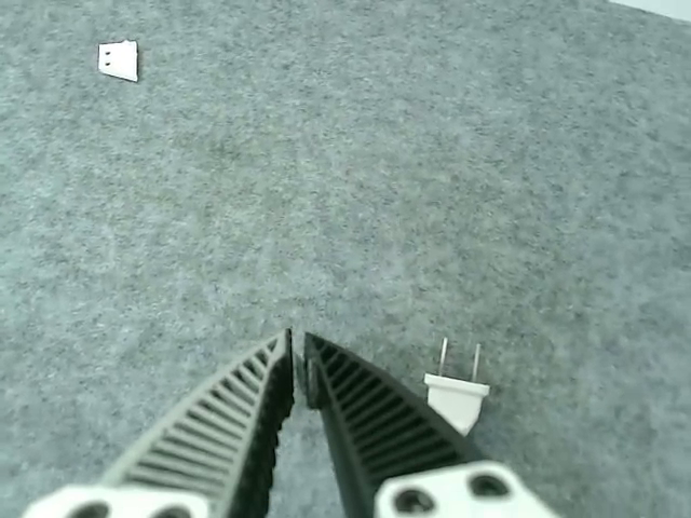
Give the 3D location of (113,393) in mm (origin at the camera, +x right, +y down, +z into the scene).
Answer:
(-78, 50, 175)

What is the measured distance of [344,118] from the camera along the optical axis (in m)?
0.231

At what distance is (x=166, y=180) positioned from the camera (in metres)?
0.213

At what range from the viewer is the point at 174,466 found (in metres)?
0.081

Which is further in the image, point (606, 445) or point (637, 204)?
point (637, 204)

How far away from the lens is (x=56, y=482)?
0.533ft

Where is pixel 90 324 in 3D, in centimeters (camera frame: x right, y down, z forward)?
(-9.1, 2.7, 18.4)

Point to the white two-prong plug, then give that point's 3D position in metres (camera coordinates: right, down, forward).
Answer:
(456, 395), at (0.042, 0.050, 0.171)

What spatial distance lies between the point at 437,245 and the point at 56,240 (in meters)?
0.155

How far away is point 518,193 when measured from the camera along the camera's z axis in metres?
0.221

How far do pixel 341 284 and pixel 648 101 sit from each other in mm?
185

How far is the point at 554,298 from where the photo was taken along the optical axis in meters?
0.201

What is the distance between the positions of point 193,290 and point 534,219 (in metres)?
0.148

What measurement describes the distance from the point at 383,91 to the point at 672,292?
0.154m

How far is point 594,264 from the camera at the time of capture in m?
0.208

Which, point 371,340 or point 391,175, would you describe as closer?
point 371,340

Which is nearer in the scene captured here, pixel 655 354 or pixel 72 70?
pixel 655 354

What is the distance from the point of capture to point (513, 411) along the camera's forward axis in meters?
0.182
